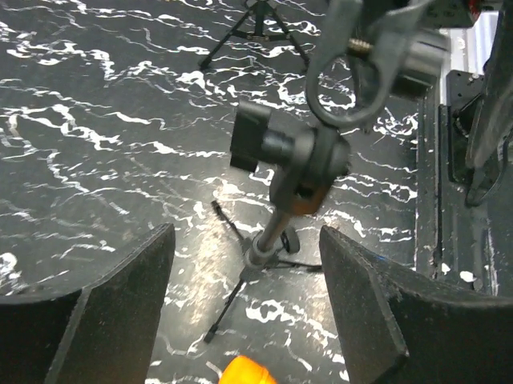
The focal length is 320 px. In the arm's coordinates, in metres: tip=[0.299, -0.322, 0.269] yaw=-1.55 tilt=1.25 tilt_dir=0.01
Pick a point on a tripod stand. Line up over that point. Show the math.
Tripod stand: pixel (257, 36)
Spot straight below the gripper: (239, 282)
Gap right in the picture: about 0.022 m
Gap up in the picture: about 0.372 m
Picture right, in the arm's axes = (cos(yaw), sin(yaw)) = (cos(-1.55), sin(-1.55)) = (0.021, -1.000)
Picture up, in the arm's axes = (-sin(yaw), cos(yaw)) = (1.000, 0.021)
Move = gap right * picture right + gap up * picture up = 0.022 * (0.021, -1.000) + 0.372 * (1.000, 0.021) = (0.372, -0.014) m
New position = tip + move = (0.299, -0.322) + (0.372, -0.014) = (0.671, -0.336) m
Length of the move = sqrt(0.372^2 + (-0.014)^2) = 0.372 m
Lined up before the move (within 0.02 m)? 0.372 >= 0.02, so no
